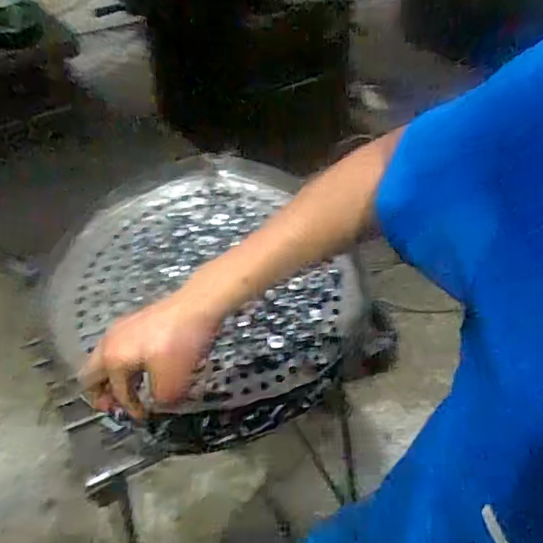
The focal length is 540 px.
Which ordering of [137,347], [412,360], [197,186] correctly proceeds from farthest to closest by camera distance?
[412,360] > [197,186] > [137,347]

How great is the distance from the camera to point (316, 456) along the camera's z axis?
1345 millimetres

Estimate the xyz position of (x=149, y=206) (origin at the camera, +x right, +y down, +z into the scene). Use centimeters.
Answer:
(-17.5, -9.4, 77.3)

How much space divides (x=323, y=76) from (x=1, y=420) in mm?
1218

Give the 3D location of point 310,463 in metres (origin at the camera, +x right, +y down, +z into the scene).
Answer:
(0.096, 0.469, 1.333)

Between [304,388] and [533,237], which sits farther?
[304,388]

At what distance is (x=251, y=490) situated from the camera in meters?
1.300

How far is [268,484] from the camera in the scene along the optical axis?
4.297ft

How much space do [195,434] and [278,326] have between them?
0.486 ft

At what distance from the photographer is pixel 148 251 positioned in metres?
0.709

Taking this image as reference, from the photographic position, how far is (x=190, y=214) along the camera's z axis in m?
0.767

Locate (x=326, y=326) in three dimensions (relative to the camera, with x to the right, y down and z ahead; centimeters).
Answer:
(6.7, 6.6, 64.7)

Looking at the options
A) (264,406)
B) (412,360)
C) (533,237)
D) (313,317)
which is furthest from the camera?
(412,360)

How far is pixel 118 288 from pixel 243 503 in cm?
79.8

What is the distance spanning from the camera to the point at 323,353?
61.7cm

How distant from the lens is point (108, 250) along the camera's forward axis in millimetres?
725

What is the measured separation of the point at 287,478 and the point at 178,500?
258mm

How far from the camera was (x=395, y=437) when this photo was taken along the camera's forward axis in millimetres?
1371

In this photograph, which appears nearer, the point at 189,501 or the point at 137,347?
the point at 137,347

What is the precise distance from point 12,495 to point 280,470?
62.4cm

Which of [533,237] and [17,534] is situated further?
[17,534]

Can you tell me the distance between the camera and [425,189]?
1.107ft

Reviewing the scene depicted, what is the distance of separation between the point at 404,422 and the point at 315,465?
0.857 ft
